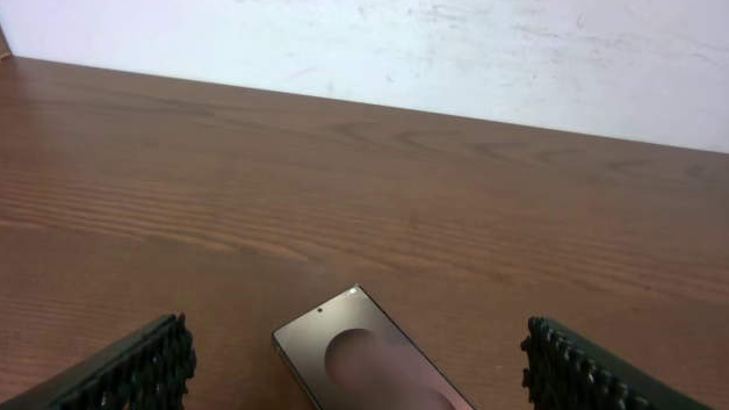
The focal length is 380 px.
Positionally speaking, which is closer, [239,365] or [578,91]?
[239,365]

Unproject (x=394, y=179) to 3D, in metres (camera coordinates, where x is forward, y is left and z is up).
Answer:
(0.440, -0.034, 0.030)

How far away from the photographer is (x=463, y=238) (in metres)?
0.373

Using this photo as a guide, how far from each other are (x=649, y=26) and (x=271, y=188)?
567mm

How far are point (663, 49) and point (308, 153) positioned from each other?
0.537m

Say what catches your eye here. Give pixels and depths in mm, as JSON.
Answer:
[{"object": "white wall", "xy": [457, 41], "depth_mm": 540}, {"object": "phone", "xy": [358, 345], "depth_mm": 260}]

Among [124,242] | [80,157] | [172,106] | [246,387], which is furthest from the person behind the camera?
[172,106]

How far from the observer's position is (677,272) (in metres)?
0.374

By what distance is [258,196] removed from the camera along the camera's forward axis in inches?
15.11

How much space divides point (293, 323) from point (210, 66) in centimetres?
46.0

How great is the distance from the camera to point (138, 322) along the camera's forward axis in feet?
0.855

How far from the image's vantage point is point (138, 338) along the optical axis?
0.079 meters

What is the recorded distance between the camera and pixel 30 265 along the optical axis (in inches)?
11.23

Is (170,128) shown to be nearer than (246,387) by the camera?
No

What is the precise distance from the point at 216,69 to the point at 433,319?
494 mm

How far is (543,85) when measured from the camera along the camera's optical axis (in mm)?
574

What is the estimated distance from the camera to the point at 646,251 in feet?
1.294

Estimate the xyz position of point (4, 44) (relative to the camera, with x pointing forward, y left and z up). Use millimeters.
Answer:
(559, 535, 238)
